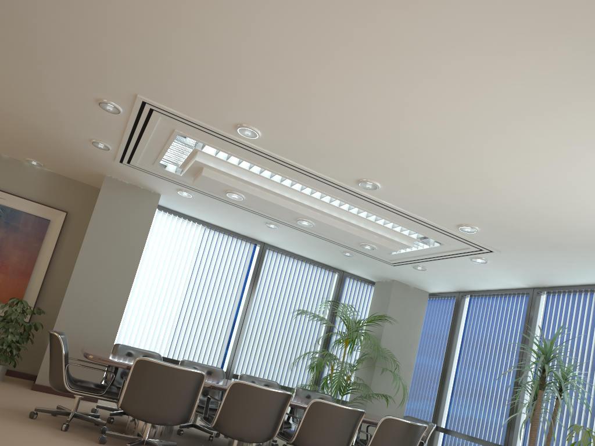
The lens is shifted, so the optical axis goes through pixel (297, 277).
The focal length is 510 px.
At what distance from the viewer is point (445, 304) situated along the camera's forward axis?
9206 millimetres

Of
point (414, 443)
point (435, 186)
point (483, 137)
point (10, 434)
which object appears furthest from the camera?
point (414, 443)

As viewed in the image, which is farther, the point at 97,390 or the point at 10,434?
the point at 97,390

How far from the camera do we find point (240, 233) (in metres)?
8.58

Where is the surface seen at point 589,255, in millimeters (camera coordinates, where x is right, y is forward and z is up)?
(3185, 5590, 237)

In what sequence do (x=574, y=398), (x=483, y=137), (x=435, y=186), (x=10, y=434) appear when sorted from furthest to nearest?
(x=574, y=398), (x=435, y=186), (x=10, y=434), (x=483, y=137)

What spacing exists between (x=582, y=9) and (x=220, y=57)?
225 centimetres

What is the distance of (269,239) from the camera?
27.8 feet

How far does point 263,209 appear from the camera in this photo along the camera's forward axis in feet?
20.7

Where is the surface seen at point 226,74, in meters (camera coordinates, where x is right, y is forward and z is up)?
(-0.53, 3.83, 1.52)

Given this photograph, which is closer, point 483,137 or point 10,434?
point 483,137

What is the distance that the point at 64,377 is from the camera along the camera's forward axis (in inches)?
190

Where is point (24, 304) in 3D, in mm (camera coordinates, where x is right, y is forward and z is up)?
(-3622, 6803, -352)

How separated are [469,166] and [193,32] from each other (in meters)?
2.40

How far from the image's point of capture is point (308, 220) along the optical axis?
625 centimetres

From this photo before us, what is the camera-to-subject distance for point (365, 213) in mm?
6227

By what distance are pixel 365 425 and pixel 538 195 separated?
534 centimetres

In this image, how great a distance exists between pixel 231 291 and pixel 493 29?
21.2ft

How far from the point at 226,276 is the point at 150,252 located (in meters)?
1.30

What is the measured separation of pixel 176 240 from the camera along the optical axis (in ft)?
27.1

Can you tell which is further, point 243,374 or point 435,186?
point 243,374

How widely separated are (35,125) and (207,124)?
2.53m

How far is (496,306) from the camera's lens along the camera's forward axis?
26.6 ft
